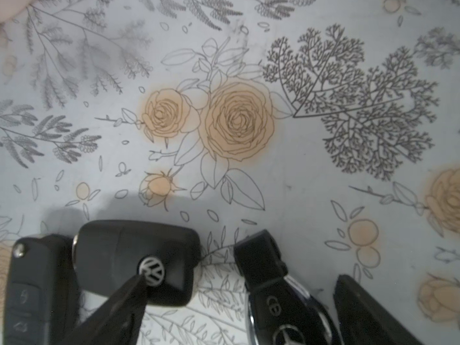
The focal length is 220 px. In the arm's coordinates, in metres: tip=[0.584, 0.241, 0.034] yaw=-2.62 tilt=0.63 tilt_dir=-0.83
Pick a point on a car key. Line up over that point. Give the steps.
Car key: pixel (282, 308)
Spot straight below the gripper: (242, 285)
Error right in the image ≈ 0.018 m
Error up in the image ≈ -0.006 m
Image right, in the arm's axes = (cos(yaw), sin(yaw)) = (cos(-2.62), sin(-2.62)) = (-0.867, -0.498)
Image up, in the arm's axes = (-sin(yaw), cos(yaw)) = (0.498, -0.867)
Move = error right · image right + error up · image up = 0.018 · (-0.867, -0.498) + (-0.006) · (0.498, -0.867) = (-0.019, -0.004) m
Goal = tip + move = (0.584, 0.241) + (-0.019, -0.004) = (0.565, 0.237) m
Length of the move = √((-0.019)² + (-0.004)²) = 0.019 m
Already lined up (within 0.02 m)? 0.019 < 0.02, so yes
